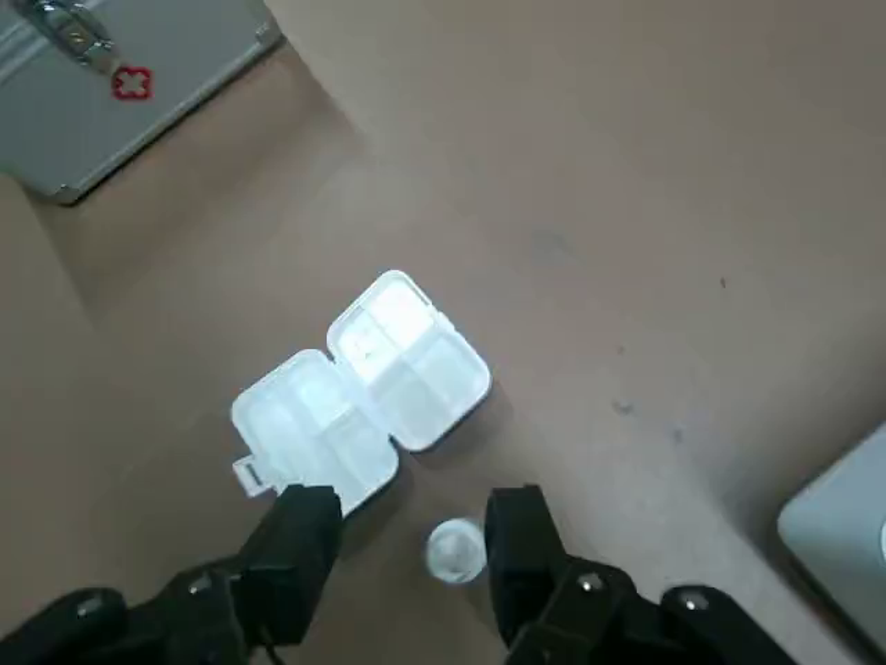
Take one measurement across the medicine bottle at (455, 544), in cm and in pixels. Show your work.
True size ≈ 3.4 cm
Endpoints: (455, 518), (455, 583)
Size in pixels = 583 - 518 = 65 px
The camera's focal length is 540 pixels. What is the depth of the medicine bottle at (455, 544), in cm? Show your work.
Distance = focal length · true size / size in pixels = 540 · 3.4 / 65 = 28.2 cm
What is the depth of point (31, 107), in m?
0.39
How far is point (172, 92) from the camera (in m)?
0.44
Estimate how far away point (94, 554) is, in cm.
38.0
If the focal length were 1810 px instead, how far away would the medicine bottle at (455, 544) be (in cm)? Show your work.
Distance = focal length · true size / size in pixels = 1810 · 3.4 / 65 = 94.7 cm
